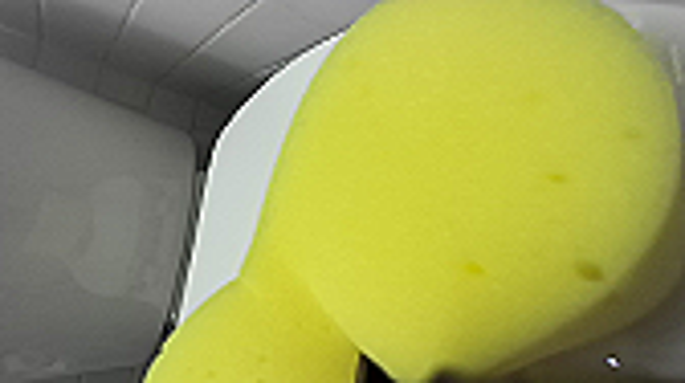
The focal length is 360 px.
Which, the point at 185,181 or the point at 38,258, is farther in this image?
the point at 185,181

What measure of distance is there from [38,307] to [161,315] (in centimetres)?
12.5

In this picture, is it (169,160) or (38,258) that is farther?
(169,160)

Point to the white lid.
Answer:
[238,173]

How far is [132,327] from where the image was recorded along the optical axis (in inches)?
17.18

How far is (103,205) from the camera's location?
0.401 metres

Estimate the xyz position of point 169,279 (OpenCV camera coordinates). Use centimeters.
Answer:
(-20.6, 10.6, 44.7)

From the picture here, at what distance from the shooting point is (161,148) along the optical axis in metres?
0.453

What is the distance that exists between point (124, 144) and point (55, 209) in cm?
10.2

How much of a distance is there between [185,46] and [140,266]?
277 millimetres

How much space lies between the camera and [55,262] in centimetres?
37.6

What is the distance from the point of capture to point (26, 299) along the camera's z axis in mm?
367

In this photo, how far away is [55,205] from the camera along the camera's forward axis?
1.225ft

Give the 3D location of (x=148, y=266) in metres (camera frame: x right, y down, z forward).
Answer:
(-0.223, 0.088, 0.431)

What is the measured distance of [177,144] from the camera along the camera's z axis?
47.0 cm

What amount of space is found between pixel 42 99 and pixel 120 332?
11.06 inches

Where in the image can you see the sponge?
[458, 185]

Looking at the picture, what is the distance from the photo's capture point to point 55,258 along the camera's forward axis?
0.376 m
